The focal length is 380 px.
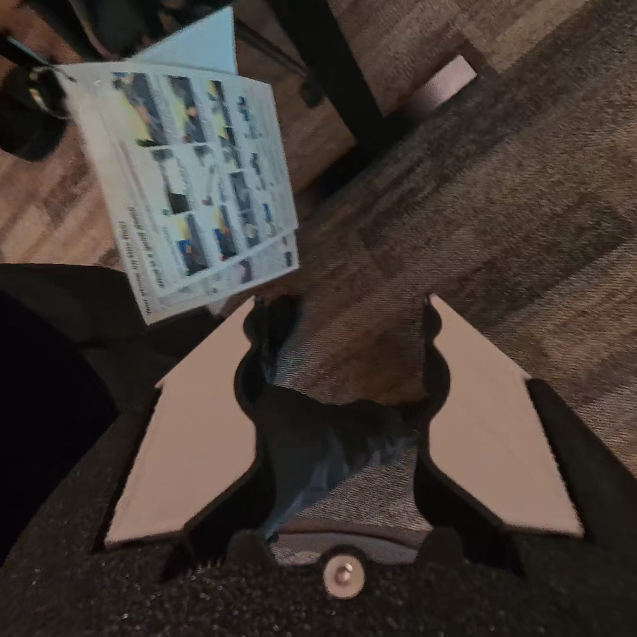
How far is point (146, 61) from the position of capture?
1.722 ft

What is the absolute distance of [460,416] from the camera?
80 millimetres

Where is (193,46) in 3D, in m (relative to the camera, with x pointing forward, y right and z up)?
(0.561, -0.170, 0.380)

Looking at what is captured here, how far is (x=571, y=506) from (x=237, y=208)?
0.68 metres

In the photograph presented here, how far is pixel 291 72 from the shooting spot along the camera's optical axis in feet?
3.88

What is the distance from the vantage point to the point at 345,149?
1084 millimetres

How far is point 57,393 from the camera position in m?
0.30

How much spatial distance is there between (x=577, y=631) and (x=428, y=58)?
1223mm

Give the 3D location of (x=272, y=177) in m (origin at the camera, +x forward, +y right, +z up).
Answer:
(0.735, -0.081, 0.267)

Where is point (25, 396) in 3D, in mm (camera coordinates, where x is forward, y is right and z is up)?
(277, -202, -55)

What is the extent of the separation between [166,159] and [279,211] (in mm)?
251

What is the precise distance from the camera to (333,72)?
737 mm

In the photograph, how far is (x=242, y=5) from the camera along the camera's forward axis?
4.125ft

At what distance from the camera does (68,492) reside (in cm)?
6.9

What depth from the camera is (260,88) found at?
2.198 feet
